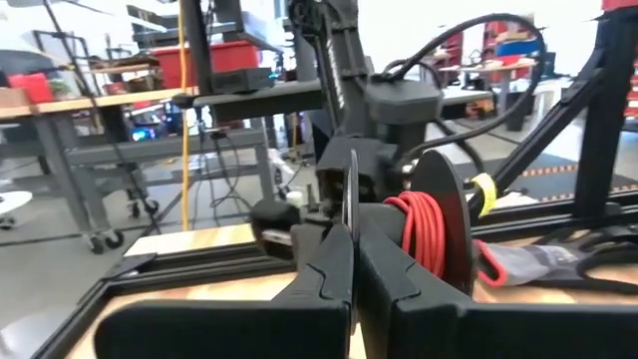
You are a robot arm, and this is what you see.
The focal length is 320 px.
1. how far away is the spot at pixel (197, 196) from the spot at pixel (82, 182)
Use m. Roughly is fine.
0.8 m
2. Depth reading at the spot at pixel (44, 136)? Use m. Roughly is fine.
1.9 m
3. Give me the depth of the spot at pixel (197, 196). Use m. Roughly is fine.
2.6 m
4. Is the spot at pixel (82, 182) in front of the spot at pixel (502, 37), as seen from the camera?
Yes
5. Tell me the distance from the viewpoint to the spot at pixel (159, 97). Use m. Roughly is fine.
1.8 m
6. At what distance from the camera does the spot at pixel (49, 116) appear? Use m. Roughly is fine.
1.9 m
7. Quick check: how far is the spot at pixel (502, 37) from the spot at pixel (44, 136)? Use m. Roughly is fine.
5.2 m
